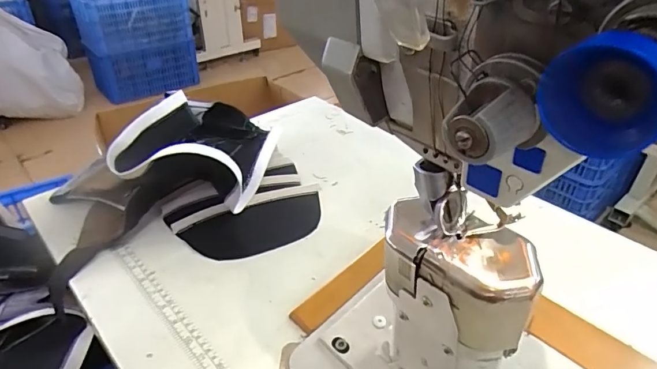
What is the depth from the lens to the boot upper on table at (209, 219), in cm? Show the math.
Opposite edges: (47, 282), (320, 207)
Physical span across the view ≈ 35.0 cm
Span in pixels = √((320 - 47)² + (282 - 207)²) = 283 px
Focal length ≈ 440 px
Distance from the camera = focal length × physical span / span in pixels = 440 × 35.0 / 283 = 54.4 cm
